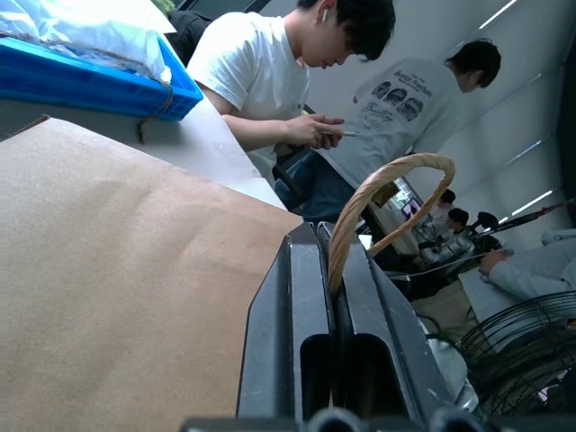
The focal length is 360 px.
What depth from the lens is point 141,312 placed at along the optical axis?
0.154 meters

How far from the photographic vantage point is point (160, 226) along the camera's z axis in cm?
18.8

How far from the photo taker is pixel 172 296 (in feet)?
0.548

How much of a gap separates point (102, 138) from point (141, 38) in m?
0.263

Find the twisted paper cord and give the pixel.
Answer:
(363, 195)

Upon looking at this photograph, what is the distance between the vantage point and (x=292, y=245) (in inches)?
2.95

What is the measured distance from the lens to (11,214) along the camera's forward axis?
0.156 meters

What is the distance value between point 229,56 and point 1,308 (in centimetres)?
82.1

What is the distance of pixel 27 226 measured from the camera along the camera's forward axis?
15.5 centimetres

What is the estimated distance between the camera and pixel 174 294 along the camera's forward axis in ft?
0.552

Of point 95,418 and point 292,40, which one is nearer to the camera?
point 95,418

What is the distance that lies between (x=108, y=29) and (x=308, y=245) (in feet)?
1.302

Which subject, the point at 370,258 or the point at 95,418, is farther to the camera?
the point at 95,418

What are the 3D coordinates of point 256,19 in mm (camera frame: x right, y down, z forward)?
(-80, -508, 910)

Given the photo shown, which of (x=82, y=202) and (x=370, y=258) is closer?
(x=370, y=258)

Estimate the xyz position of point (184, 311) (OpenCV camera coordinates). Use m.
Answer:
(-0.048, 0.045, 0.165)

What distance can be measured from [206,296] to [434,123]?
1381 mm

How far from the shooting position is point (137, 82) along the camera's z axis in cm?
40.2
